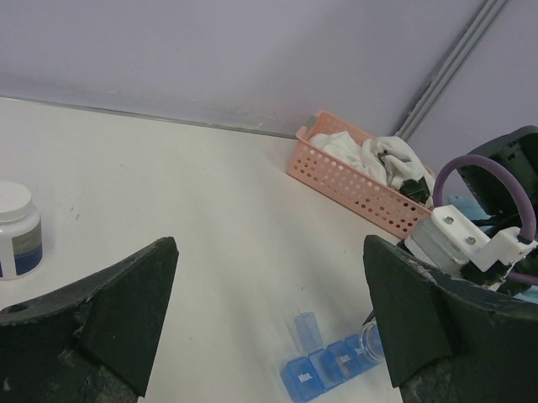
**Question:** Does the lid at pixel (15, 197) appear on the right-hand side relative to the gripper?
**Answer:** No

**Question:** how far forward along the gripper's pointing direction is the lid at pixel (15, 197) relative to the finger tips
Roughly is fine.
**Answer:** Around 10 centimetres

